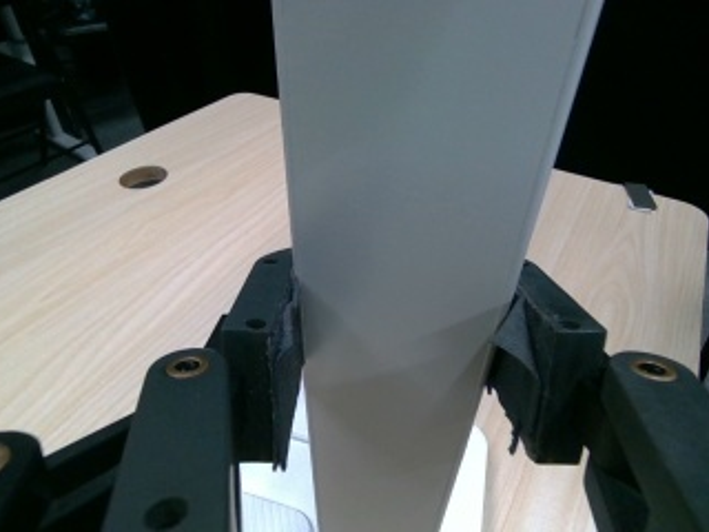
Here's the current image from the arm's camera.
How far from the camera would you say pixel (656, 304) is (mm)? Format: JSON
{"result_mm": 364}
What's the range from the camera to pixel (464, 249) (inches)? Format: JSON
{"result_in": 2.9}
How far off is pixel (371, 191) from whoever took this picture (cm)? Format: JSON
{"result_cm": 7.0}
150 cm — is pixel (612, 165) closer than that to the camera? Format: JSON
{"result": true}
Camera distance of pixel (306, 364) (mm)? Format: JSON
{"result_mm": 95}
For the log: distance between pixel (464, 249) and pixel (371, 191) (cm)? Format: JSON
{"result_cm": 1.7}
